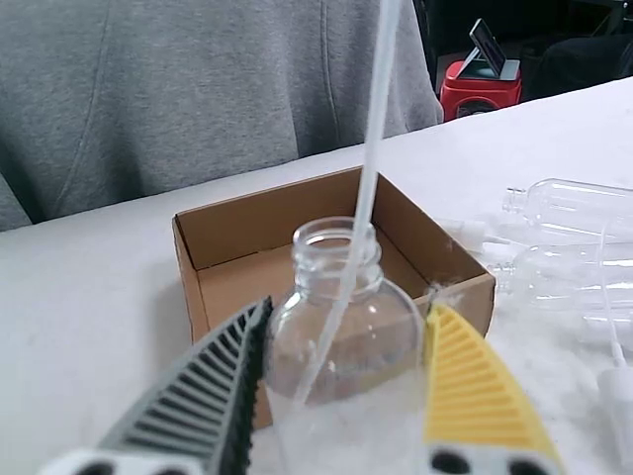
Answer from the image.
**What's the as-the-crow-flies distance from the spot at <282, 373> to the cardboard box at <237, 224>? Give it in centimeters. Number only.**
22.4

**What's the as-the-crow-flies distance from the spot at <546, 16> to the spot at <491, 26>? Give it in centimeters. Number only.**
20.2

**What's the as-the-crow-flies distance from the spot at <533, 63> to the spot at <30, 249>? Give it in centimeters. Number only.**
142.3

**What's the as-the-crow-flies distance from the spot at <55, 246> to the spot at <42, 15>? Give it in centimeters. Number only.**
18.9

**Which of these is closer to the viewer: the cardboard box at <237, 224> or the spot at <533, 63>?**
cardboard box at <237, 224>

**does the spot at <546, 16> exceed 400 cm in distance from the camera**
No.

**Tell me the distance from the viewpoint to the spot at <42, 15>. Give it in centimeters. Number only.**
34.8

